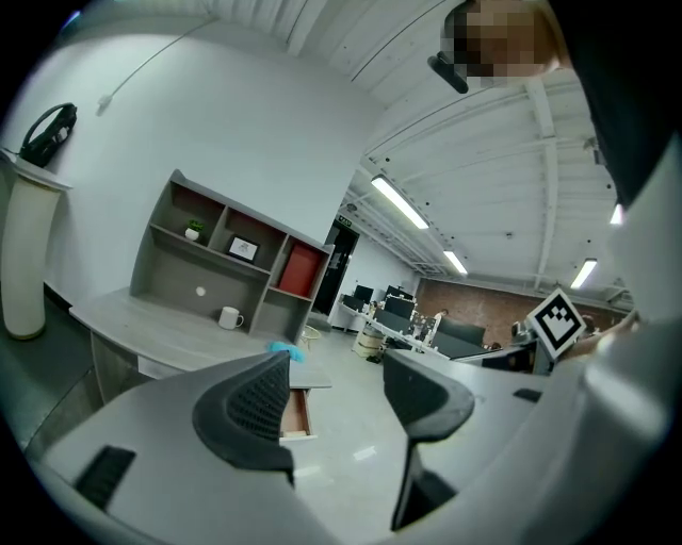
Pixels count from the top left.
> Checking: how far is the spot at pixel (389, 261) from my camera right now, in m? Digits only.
4.81
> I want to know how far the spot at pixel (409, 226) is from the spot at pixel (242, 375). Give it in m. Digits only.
3.66
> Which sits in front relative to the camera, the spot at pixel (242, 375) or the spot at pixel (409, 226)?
spot at pixel (242, 375)
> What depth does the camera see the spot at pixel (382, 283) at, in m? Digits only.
4.76
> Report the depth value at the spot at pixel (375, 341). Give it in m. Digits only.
3.02
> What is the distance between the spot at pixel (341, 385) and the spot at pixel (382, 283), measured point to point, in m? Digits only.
3.44
